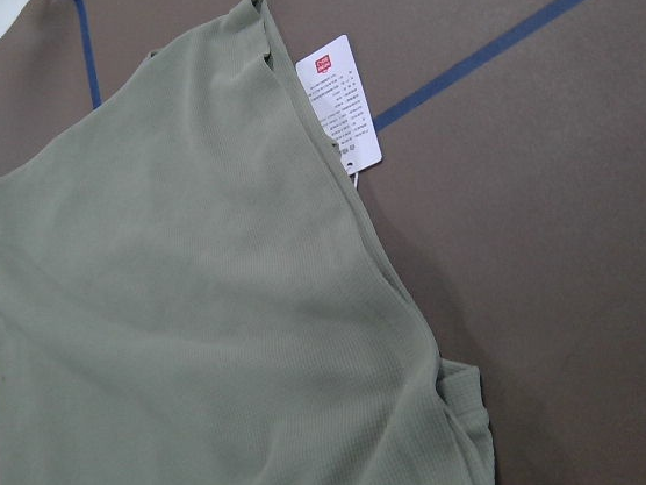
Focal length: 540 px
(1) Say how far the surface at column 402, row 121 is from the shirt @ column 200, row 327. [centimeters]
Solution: about 17.7 cm
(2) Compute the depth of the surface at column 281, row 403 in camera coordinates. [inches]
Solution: about 11.5 in
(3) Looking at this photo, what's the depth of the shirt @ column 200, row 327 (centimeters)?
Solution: about 33.8 cm
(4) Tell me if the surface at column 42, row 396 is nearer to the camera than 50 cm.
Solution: yep
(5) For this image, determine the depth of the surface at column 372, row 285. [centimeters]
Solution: about 28.7 cm
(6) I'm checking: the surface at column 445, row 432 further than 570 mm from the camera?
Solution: nope
